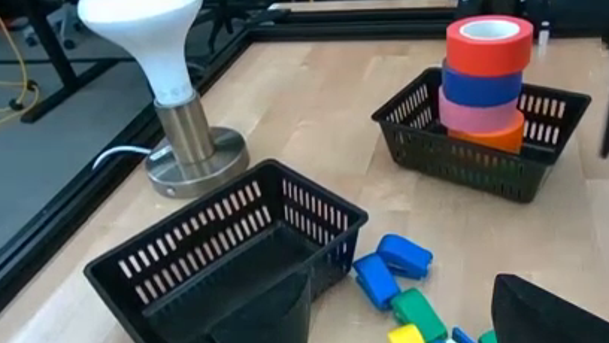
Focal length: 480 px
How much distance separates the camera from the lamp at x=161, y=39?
40.7 cm from the camera.

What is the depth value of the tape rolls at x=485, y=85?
Somewhere near 35.8 cm.

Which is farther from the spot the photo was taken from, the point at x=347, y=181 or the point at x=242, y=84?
The point at x=242, y=84 is further away.

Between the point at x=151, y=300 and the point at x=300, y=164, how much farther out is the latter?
It's 13.3 cm farther away.

